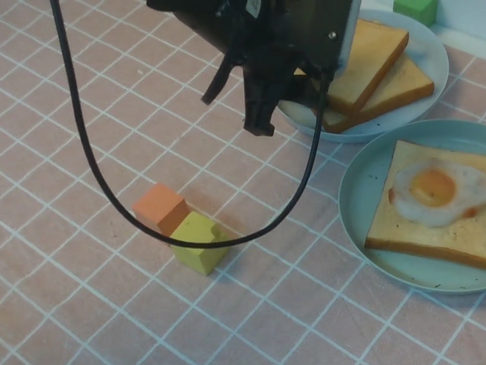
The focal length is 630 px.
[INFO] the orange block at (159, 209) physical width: 4 cm
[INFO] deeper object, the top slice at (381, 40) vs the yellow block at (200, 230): the top slice
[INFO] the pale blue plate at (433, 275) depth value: 53 cm
